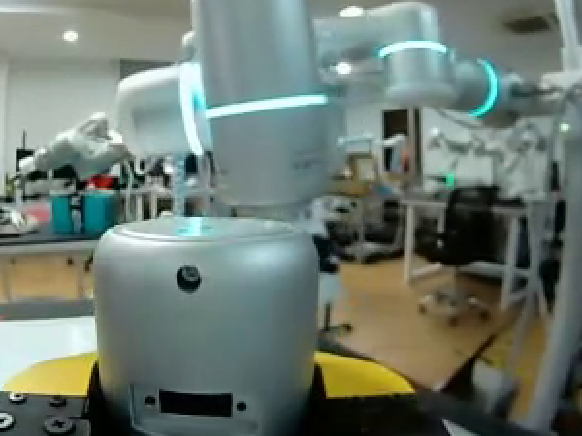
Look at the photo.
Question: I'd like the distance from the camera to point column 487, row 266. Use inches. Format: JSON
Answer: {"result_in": 116.3}

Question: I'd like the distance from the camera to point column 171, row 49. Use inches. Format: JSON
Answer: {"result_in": 178.5}

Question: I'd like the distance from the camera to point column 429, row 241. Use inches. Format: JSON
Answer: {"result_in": 123.5}

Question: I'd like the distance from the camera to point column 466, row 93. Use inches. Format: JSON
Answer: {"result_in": 28.9}

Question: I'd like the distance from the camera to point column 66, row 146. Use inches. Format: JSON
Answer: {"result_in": 57.4}

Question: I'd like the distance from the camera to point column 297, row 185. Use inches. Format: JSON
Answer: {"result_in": 12.2}

